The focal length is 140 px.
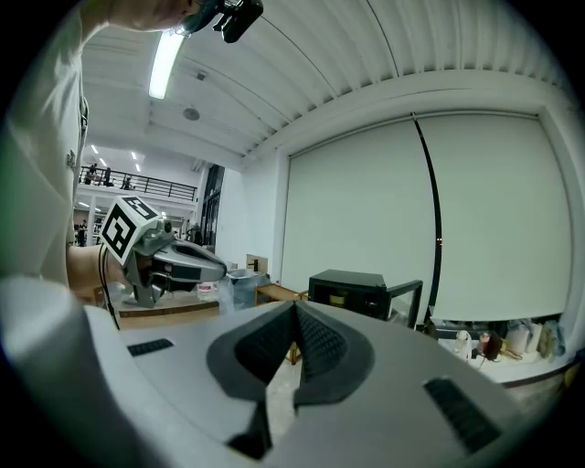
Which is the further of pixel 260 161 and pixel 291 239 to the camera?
pixel 260 161

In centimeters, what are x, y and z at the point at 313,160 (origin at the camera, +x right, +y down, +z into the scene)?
(28.4, -107.0, 187.3)

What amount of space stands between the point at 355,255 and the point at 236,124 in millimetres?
2641

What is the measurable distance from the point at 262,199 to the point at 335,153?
1346 millimetres

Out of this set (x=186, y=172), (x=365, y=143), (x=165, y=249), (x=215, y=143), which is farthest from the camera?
(x=186, y=172)

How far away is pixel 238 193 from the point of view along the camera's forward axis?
297.0 cm

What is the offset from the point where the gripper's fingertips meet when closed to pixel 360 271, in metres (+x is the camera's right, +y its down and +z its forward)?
(0.690, 0.332, 1.197)

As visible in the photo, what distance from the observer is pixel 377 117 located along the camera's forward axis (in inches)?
45.98

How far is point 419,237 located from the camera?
98.3 cm

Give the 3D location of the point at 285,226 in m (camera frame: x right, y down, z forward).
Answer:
(-0.123, -0.109, 2.086)

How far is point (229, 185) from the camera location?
11.214 ft

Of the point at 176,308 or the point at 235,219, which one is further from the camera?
the point at 235,219

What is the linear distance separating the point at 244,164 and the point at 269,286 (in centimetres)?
266.3

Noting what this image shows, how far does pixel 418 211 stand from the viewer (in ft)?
3.277

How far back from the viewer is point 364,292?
0.645m

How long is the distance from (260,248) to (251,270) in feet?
1.212

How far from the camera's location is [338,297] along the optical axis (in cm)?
79.0

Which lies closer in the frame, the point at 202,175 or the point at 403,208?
the point at 403,208

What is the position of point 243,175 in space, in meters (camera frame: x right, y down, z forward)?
(-1.146, -1.337, 2.917)

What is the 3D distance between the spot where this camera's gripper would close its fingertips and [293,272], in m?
1.834

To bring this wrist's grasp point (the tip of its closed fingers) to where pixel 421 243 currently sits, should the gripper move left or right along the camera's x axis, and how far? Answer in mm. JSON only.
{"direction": "right", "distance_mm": 1143}

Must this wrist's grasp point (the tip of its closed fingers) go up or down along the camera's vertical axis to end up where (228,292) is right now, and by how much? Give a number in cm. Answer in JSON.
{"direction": "down", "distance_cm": 67.4}

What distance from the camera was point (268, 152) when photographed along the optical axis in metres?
2.314

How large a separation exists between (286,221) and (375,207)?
4.089 ft

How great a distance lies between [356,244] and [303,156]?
1.567 m

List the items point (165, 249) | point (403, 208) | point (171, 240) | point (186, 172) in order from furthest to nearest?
1. point (186, 172)
2. point (403, 208)
3. point (171, 240)
4. point (165, 249)

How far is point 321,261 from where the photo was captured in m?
1.612
